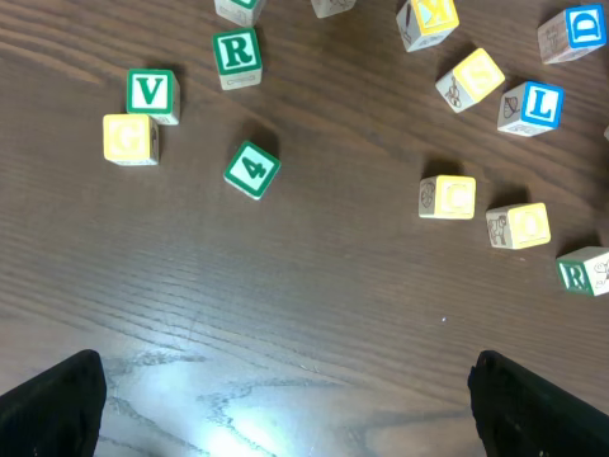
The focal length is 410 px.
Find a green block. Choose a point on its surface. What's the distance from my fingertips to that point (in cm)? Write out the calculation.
Where the fingertips would meet: at (280, 374), depth ≈ 9.5 cm
Green block: at (254, 165), depth ≈ 28.2 cm
Ahead = object depth - fingertip depth = 28.2 - 9.5 = 18.7 cm
Right of the fingertips ≈ -2.0 cm
Down from the fingertips ≈ -7.7 cm
Total distance = sqrt(ahead^2 + right^2 + down^2) = sqrt(18.7^2 + (-2.0)^2 + (-7.7)^2) = 20.3 cm
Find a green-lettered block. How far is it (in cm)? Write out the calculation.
Position in the image: (237, 56)
Edge pixels: (233, 32), (243, 86)
Apparent span = sqrt((243 - 233)^2 + (86 - 32)^2) = 55 px
Real span ≈ 3.7 cm
Distance from the camera = focal length * real span / apparent span = 410 * 3.7 / 55 = 27.6 cm
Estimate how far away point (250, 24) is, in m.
0.30
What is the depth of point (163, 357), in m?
0.31
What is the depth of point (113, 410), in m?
0.31
